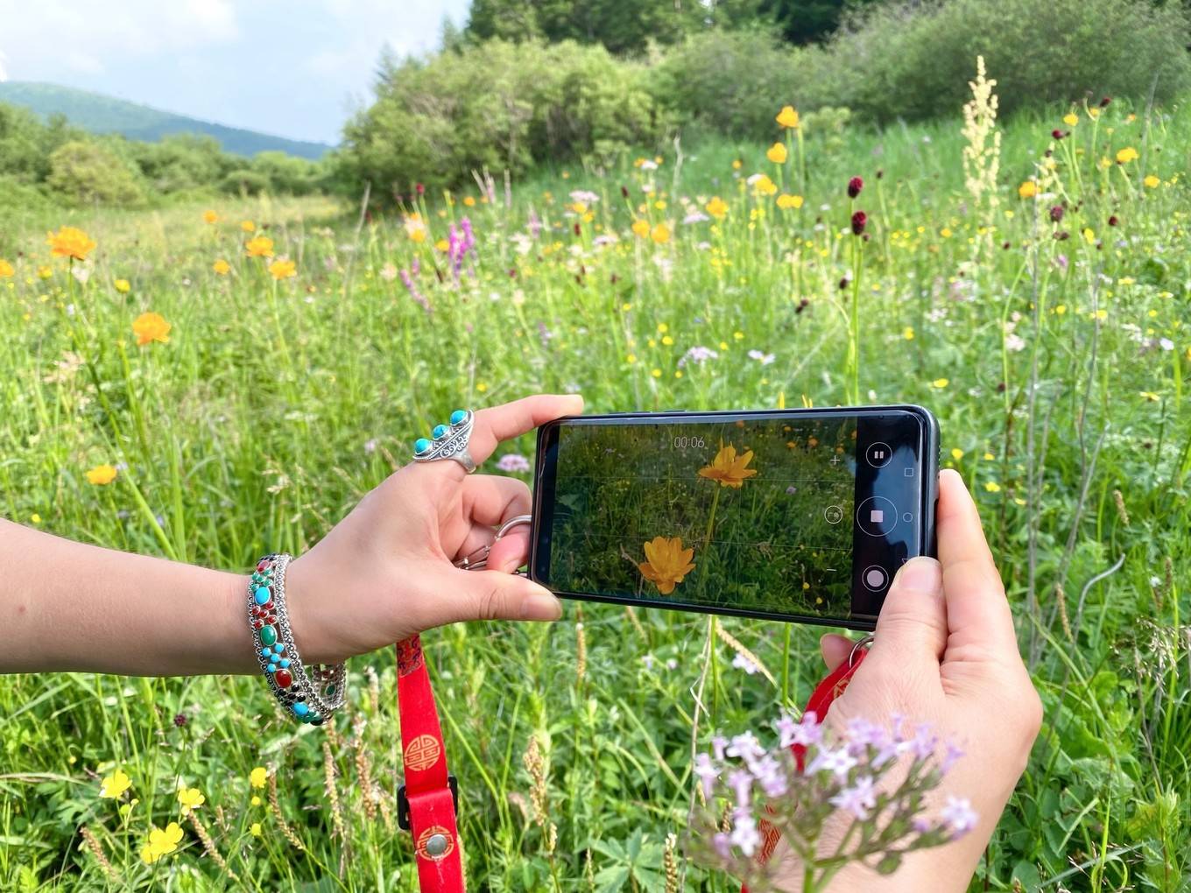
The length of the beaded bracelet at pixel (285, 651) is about 0.07 meters.
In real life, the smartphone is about 0.16 meters long.
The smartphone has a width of 0.08 meters.
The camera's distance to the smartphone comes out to 0.38 meters.
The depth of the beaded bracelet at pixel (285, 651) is 0.37 meters.
